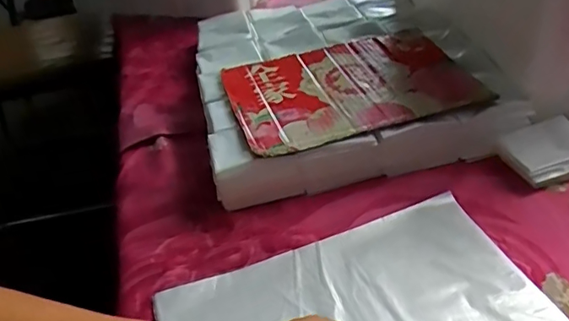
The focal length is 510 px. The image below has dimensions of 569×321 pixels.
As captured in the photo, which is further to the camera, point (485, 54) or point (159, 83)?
point (159, 83)

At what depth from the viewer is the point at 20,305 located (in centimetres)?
31.5

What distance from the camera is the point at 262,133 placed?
20.82 inches

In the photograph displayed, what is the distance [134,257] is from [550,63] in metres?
0.460

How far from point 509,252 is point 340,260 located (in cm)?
15.3

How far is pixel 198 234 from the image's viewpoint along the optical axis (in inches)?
20.22

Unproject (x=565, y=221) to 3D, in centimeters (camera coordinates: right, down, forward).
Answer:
(26.3, 5.7, 47.7)

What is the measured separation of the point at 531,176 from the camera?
0.510 metres

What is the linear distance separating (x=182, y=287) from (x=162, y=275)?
0.112 ft

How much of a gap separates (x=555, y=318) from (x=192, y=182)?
1.220 ft

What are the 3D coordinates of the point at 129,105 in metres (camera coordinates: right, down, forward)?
(-0.224, -0.080, 0.737)

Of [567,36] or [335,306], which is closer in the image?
[335,306]

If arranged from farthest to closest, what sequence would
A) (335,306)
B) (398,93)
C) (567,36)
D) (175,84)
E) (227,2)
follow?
(227,2), (175,84), (398,93), (567,36), (335,306)

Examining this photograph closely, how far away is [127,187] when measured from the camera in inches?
22.59

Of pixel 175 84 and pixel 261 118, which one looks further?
pixel 175 84

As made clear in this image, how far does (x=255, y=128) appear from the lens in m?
0.534

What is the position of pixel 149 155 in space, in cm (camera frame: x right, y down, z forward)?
(-16.4, -0.6, 61.8)

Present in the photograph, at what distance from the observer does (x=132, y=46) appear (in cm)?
80.6

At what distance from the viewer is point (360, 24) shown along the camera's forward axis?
69.6 cm

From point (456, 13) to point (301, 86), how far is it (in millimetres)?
246

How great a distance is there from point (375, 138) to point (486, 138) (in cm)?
12.5

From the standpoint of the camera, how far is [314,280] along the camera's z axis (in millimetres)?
445

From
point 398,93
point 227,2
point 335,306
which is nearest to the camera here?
point 335,306
